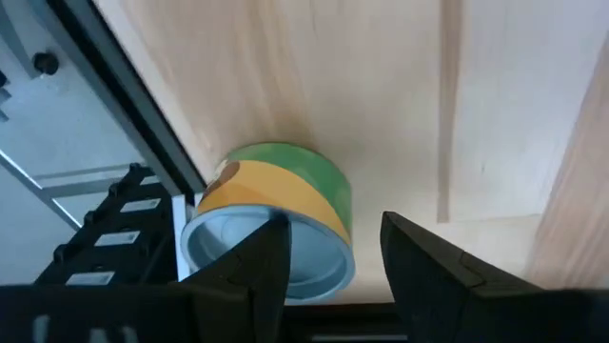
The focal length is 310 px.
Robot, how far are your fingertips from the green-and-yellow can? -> 3 cm
